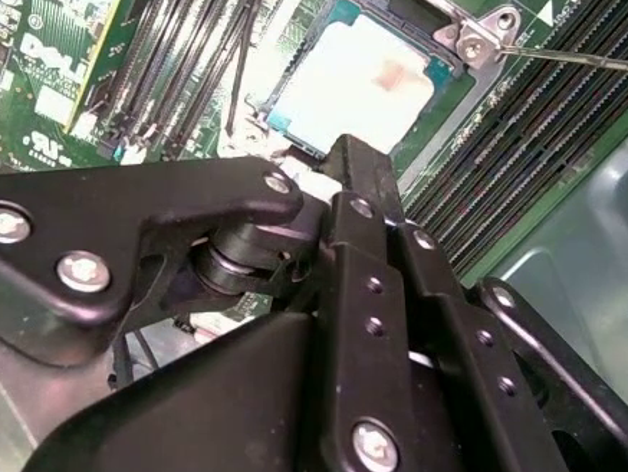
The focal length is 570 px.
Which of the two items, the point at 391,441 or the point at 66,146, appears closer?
the point at 391,441

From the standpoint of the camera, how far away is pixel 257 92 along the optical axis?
20.5 cm

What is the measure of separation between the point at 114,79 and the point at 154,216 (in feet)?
0.43

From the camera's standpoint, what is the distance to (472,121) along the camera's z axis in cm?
20.5

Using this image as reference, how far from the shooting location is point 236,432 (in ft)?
0.22

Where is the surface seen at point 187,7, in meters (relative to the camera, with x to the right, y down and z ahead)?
(-0.043, -0.077, 0.189)

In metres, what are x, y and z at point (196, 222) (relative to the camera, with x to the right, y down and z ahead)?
(-0.021, -0.002, 0.099)

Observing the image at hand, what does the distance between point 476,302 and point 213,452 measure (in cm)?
7.4

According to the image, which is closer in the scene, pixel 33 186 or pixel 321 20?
pixel 33 186

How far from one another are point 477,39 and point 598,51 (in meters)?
0.04

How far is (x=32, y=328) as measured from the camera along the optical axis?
0.07m

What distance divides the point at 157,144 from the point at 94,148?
0.105 ft

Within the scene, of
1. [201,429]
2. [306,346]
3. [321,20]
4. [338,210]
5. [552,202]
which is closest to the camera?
[201,429]

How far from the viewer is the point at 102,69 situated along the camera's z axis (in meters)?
0.18

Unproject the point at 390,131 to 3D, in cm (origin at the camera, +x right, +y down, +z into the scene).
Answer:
(2.7, -3.7, 20.2)

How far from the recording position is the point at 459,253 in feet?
0.77

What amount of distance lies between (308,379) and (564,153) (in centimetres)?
16.5

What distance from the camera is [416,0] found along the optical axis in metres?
0.18

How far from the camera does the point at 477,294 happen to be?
0.12m

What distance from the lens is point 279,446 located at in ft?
0.22

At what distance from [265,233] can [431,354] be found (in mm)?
38

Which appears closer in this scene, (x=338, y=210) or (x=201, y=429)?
(x=201, y=429)

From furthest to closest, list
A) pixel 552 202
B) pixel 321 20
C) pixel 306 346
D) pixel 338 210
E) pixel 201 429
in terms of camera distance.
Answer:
pixel 552 202, pixel 321 20, pixel 338 210, pixel 306 346, pixel 201 429
